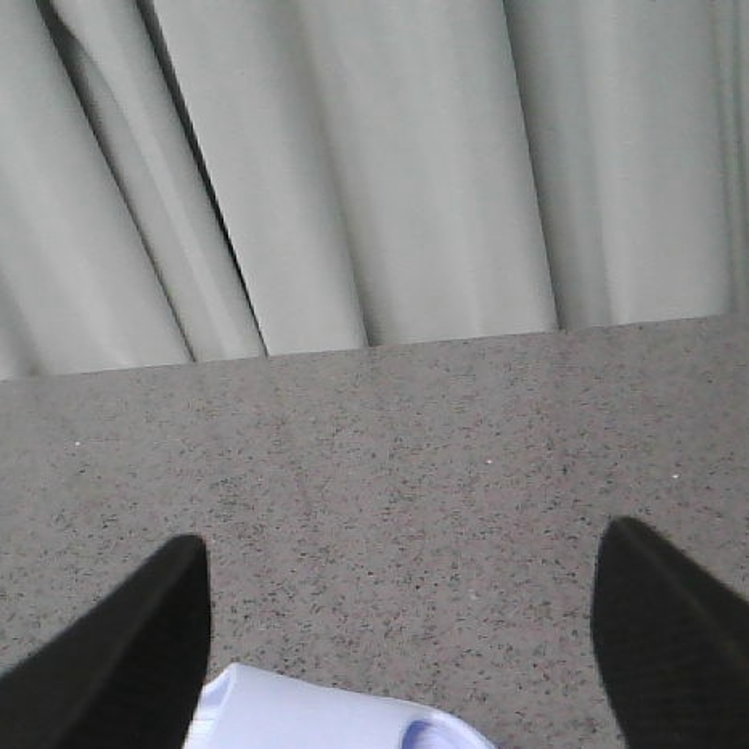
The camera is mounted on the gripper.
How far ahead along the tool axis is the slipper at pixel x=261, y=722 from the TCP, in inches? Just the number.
5.9
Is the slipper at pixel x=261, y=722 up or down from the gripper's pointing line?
down
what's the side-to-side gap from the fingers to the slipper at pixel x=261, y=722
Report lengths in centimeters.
5.6 to the left
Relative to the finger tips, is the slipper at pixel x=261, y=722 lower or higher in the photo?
lower
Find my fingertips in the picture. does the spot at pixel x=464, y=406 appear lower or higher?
higher
